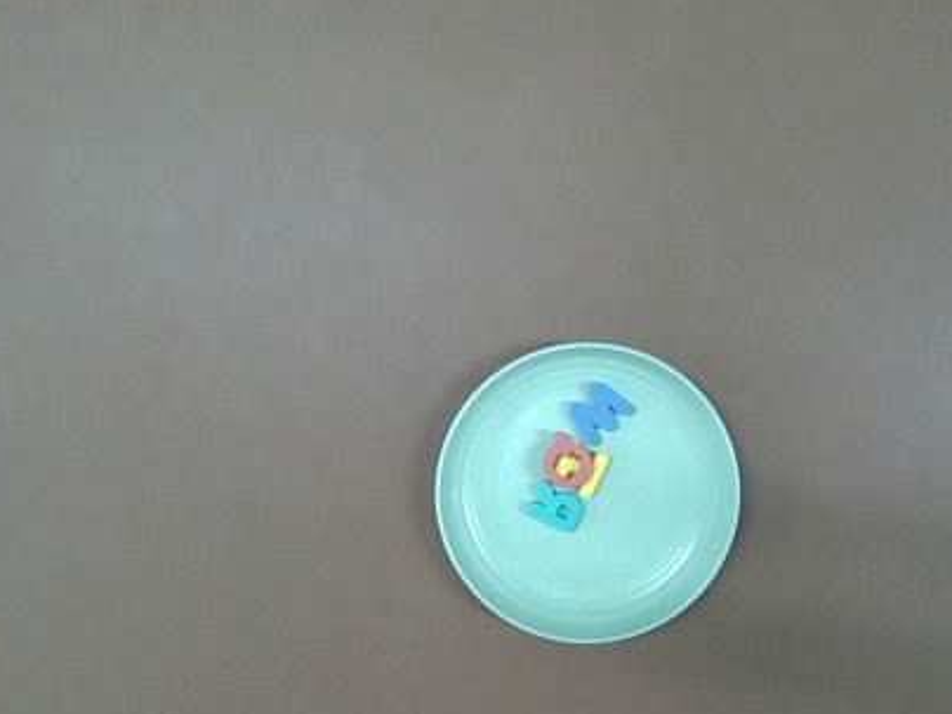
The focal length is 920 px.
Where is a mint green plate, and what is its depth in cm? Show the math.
Pixel: (653, 536)
Opposite edges: (437, 493), (738, 493)
Size in the image = 738 - 437 = 301 px
Physical size ~ 19.8 cm
Depth = focal length * physical size / size in the image = 920 * 19.8 / 301 = 60.5 cm
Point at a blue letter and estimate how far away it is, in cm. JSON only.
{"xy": [590, 418], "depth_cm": 61.1}
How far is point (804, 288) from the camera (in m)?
0.607
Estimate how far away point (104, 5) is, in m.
0.605
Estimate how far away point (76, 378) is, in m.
0.629
